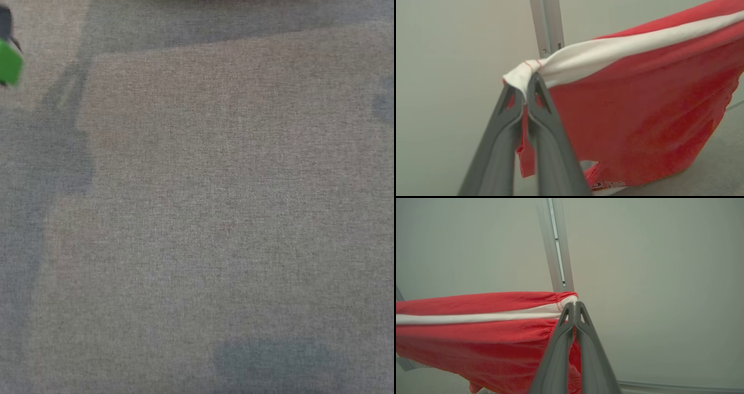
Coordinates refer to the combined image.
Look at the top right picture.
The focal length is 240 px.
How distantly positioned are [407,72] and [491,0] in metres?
0.219

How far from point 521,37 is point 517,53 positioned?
0.036 metres

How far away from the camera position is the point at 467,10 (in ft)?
1.344

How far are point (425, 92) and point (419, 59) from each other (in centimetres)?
6.9

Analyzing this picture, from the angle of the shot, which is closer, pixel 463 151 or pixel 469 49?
pixel 469 49

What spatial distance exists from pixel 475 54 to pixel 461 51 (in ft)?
0.091

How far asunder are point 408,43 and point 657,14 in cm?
59.6

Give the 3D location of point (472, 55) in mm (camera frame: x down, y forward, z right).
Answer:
(-85, 445, -197)

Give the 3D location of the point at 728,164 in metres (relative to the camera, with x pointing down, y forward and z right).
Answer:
(0.104, 0.439, 0.248)

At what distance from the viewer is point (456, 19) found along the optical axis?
0.406 metres

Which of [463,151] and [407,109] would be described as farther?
[463,151]

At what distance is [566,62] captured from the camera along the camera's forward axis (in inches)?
4.93

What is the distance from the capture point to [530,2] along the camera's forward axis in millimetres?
463

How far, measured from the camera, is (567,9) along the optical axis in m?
0.518

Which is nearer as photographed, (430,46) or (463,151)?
(430,46)

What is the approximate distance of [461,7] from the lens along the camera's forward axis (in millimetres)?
403

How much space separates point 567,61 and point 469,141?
458mm

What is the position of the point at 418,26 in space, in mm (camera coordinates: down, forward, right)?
(-133, 379, -281)

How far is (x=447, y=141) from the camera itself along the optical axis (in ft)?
1.584

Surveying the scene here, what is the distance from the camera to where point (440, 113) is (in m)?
0.455

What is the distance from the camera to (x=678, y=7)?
0.660m
